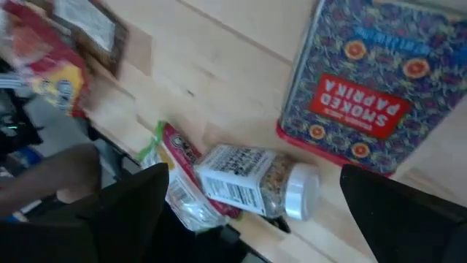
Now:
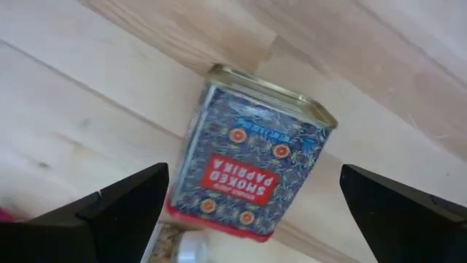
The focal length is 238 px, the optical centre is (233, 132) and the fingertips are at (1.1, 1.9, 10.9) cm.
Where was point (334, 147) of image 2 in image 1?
out of view
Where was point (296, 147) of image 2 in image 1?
[441, 61]
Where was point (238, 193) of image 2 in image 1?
[352, 121]
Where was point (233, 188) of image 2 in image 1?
[347, 114]
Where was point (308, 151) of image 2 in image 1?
[462, 67]
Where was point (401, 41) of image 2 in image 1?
out of view
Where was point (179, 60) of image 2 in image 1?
out of view
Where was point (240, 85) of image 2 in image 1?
out of view
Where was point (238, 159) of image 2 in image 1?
[354, 80]
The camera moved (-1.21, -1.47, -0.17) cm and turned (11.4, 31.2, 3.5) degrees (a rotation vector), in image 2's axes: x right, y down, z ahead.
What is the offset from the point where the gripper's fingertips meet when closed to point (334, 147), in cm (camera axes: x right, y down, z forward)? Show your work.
Same point in image 1: out of view, so can't triangulate
Estimated depth ≈ 16.0 cm
Right of the camera = (x − centre x) × depth / focal length = (334 − 233) × 16.0 / 238 = 6.8 cm
Down from the camera = (y − centre y) × depth / focal length = (147 − 132) × 16.0 / 238 = 1.0 cm
Offset = (right, down, depth) − fingertips = (6.8, 1.0, 16.0) − (1.1, 1.9, 10.9) = (5.7, -0.9, 5.1) cm
Between the fingers? no
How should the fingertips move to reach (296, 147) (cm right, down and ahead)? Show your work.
Same point in image 1: (441, 61)
Lens distortion: small
With the camera's turn undone = (441, 61) rotated by (-11.4, -31.2, -3.5) degrees = (269, 116)
Shift in y = 116 − 147 = -31 px
Pixels from centre = 116 − 132 = -16 px
Depth = (focal length × move down − pixels from centre × move ahead) / shift = (238 × (-1.47) − (-16) × (-0.17)) / (-31) = (-349.86 − 2.72) / (-31) = -352.58 / (-31) = 11.4 cm
Right of the camera = (x − centre x) × depth / focal length = (296 − 233) × 11.4 / 238 = 3.0 cm
Down from the camera = (y − centre y) × depth / focal length = (147 − 132) × 11.4 / 238 = 0.7 cm
Offset = (right, down, depth) − fingertips = (3.0, 0.7, 11.4) − (1.1, 1.9, 10.9) = (1.9, -1.2, 0.5) cm
Between the fingers? maybe
